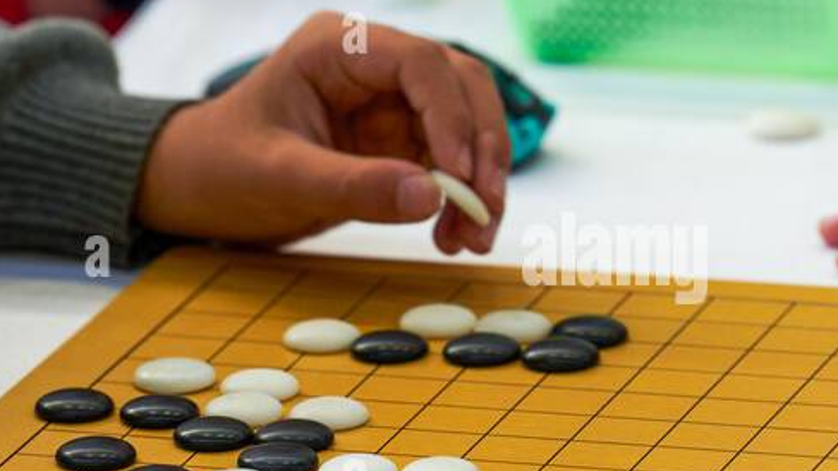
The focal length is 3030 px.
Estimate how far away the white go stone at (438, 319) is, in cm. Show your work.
Edge pixels: (399, 322), (476, 320)
True size ≈ 3.5 cm
Size in pixels = √((476 − 399)² + (322 − 320)²) = 77 px
Distance from the camera = focal length × true size ÷ size in pixels = 3030 × 3.5 ÷ 77 = 137.7 cm
